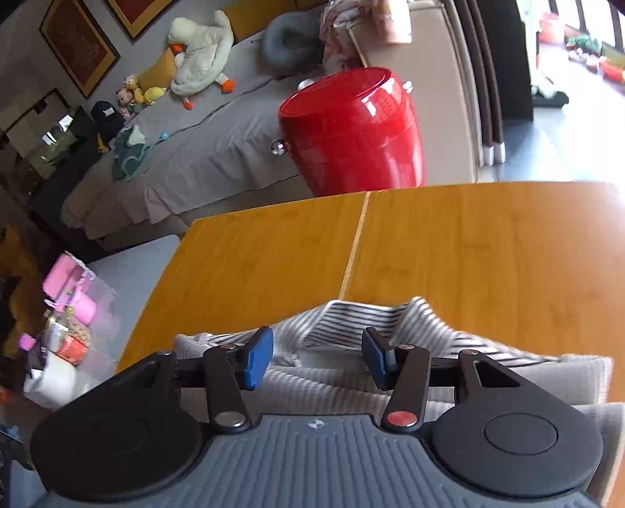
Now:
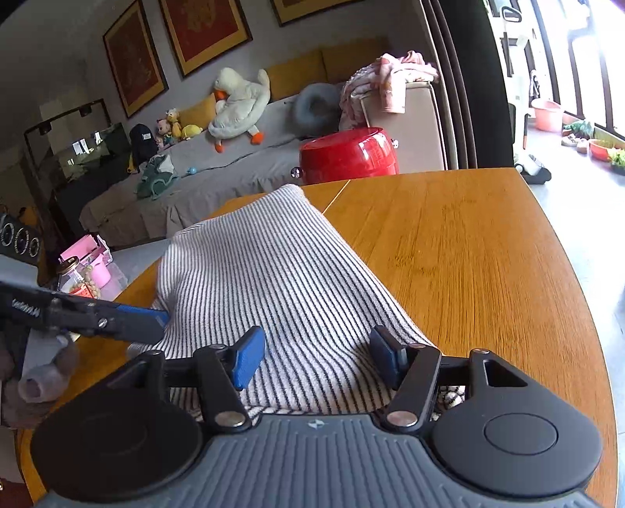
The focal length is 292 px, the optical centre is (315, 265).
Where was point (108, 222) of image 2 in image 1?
[89, 214]
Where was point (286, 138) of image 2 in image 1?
[260, 81]
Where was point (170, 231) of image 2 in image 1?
[153, 214]
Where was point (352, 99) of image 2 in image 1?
[336, 28]
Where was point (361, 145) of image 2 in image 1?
[365, 100]
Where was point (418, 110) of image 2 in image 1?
[429, 36]
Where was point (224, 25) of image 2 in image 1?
out of view
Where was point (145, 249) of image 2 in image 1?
[125, 260]
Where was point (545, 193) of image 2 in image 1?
[563, 119]
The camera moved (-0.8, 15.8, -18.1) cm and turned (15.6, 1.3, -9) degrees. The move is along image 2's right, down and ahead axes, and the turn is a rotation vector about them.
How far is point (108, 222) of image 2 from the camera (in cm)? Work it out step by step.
Same point in image 1: (89, 214)
Lens distortion: too large to triangulate
Depth ≈ 181.1 cm
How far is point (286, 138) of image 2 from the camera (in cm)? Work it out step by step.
Same point in image 1: (260, 81)
Lens distortion: too large to triangulate
Depth ≈ 160.0 cm
